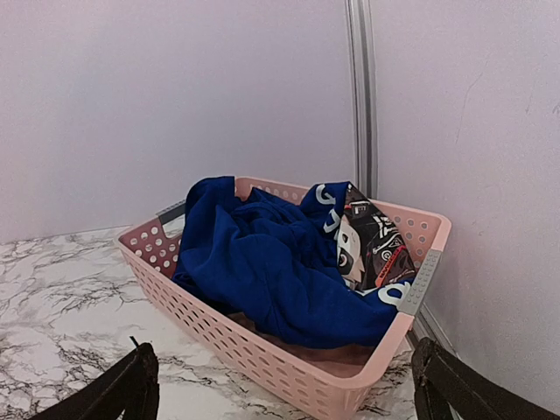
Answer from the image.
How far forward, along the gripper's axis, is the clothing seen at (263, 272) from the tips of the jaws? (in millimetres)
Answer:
That'd be 132 millimetres.
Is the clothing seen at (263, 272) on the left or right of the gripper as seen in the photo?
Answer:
That's left.
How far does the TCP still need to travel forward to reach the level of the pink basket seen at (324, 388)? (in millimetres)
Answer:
24 millimetres ahead.
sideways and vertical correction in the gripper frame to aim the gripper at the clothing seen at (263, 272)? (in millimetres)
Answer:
It's 15 millimetres left and 59 millimetres down in the gripper's frame.
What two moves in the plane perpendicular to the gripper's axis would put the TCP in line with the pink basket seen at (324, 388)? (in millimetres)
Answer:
It's 22 millimetres right and 60 millimetres down.
